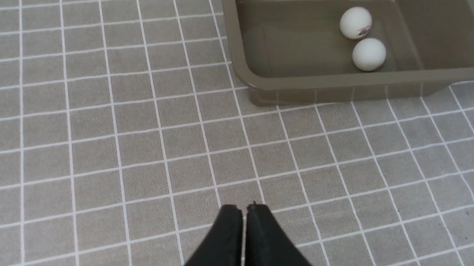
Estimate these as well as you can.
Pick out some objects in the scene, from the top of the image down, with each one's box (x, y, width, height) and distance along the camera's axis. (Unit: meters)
1. white ball: [340, 7, 32, 32]; 0.509 m
2. white ball: [352, 38, 34, 33]; 0.487 m

